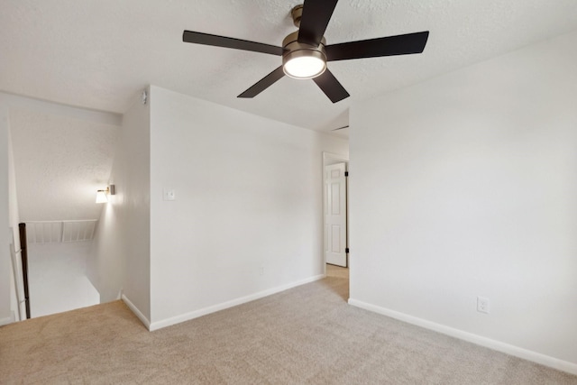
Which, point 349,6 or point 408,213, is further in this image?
point 408,213

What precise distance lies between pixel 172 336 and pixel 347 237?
3.36 meters

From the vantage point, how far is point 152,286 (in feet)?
8.61

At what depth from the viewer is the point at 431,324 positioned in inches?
101

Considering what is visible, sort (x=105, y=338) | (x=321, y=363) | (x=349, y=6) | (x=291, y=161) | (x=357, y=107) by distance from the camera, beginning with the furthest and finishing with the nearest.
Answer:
(x=291, y=161), (x=357, y=107), (x=105, y=338), (x=321, y=363), (x=349, y=6)

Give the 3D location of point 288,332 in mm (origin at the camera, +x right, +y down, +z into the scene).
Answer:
(-4, 1275, 2545)

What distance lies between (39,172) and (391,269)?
453 cm

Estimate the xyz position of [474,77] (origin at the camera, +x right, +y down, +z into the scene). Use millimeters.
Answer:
(1554, -956, 2328)

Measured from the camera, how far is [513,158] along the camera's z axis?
2.15 meters

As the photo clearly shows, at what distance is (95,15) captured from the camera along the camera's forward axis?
1655mm

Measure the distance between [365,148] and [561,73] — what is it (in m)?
1.59

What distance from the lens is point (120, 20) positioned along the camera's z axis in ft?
5.58

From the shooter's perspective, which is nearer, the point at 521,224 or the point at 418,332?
the point at 521,224

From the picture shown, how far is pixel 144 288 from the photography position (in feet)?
8.98

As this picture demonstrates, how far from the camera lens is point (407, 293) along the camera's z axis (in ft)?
9.02

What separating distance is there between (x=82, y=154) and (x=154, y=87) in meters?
1.81

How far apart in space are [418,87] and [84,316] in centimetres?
409

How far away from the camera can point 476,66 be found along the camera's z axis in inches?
90.9

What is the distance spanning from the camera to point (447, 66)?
2.34 metres

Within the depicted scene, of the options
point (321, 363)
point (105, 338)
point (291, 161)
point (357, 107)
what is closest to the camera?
point (321, 363)

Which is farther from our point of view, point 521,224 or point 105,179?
point 105,179

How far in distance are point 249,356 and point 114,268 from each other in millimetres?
2799

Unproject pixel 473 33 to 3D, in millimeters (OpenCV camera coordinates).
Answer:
(1253, -1073, 1886)
